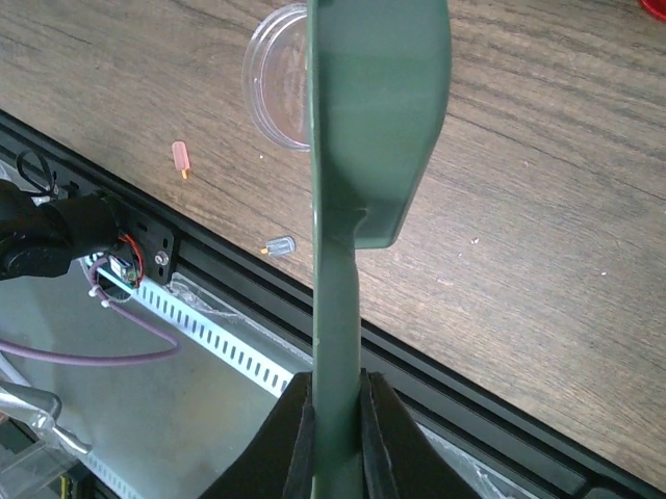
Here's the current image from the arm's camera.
Along the camera's viewing axis, the point at (567, 307) is 0.28 m out.
The distance between the lens and the green scoop at (359, 156) is 0.09 m.
The point at (554, 294) sits 0.28 m from the camera.
Of the point at (137, 25) and the point at (112, 386), the one nearer the lens is the point at (137, 25).
The z-distance from the camera to the point at (315, 115) is 0.08 m.
The segment joining the point at (315, 115) and the point at (554, 294) has a length of 0.26 m.
